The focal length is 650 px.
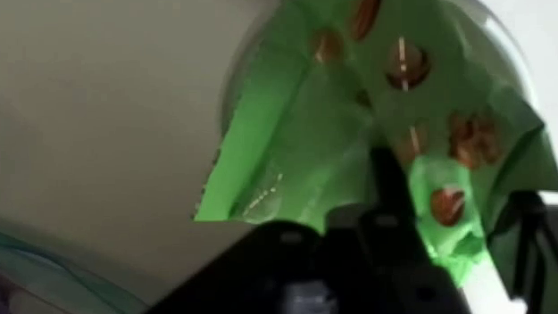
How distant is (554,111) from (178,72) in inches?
7.02

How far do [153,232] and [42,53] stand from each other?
4.16 inches

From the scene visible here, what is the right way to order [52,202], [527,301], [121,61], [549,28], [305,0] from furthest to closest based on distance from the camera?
[52,202], [121,61], [549,28], [305,0], [527,301]

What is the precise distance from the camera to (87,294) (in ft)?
1.169

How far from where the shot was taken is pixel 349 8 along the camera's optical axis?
0.155 meters

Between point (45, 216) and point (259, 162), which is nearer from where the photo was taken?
point (259, 162)

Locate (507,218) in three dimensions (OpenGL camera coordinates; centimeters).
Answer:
(5.0, -1.3, -14.0)

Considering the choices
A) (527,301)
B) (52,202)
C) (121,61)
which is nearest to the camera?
(527,301)

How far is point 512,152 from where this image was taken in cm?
13.9

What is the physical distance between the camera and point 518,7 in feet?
0.923

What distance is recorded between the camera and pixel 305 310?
0.391ft

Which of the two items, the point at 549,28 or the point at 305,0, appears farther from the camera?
the point at 549,28

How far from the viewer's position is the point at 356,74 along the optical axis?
15.7 cm

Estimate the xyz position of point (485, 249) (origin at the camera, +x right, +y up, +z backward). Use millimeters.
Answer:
(49, -22, -153)

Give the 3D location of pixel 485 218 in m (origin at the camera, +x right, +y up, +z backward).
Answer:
(0.047, -0.014, -0.147)

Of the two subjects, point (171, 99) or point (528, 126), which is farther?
point (171, 99)

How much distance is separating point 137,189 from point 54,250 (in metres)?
0.061

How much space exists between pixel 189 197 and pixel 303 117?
0.182 metres

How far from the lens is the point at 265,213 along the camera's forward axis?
177 millimetres

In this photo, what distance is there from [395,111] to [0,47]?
229mm

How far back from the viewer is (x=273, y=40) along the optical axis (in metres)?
0.162

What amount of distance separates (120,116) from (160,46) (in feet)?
0.137

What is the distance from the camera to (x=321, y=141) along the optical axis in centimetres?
16.6
